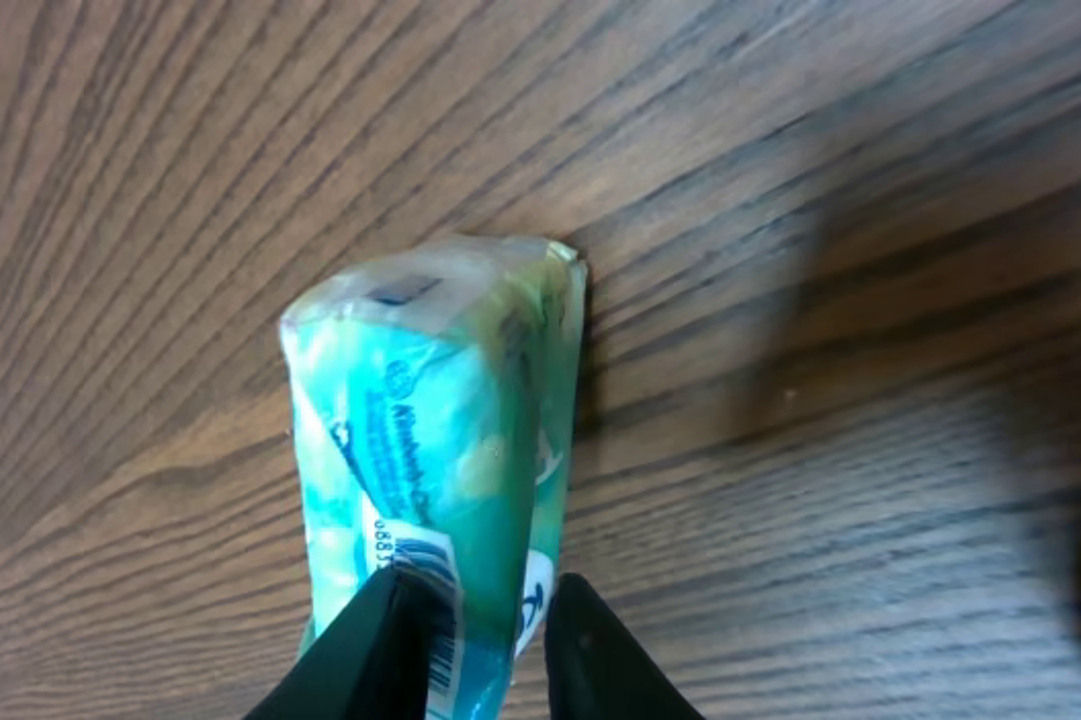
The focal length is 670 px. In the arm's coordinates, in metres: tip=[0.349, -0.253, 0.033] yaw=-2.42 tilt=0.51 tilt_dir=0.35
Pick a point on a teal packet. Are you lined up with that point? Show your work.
Teal packet: at (433, 338)
Going straight down, the gripper lands at: (472, 604)
Offset right in the picture ≈ 0.002 m
Offset up in the picture ≈ 0.041 m
Picture right, in the arm's axes = (cos(yaw), sin(yaw)) = (cos(-2.42), sin(-2.42)) = (-0.751, -0.661)
Picture up, in the arm's axes = (-sin(yaw), cos(yaw)) = (0.661, -0.751)
Move = offset right * picture right + offset up * picture up = 0.002 * (-0.751, -0.661) + 0.041 * (0.661, -0.751) = (0.026, -0.032) m
Goal = tip + move = (0.349, -0.253) + (0.026, -0.032) = (0.375, -0.285) m
Distance to move = sqrt(0.026^2 + (-0.032)^2) = 0.041 m
Lined up (within 0.02 m)? 0.041 >= 0.02, so no
